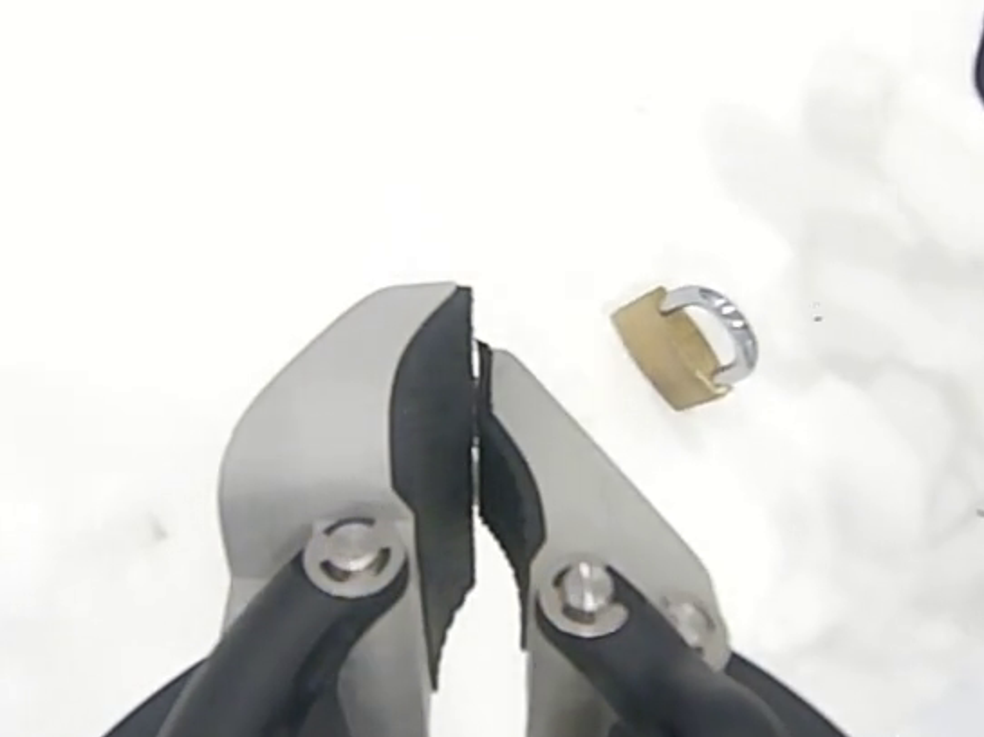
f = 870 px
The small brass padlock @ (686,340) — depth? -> Roughly 31.9 cm
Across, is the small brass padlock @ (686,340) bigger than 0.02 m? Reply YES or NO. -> YES
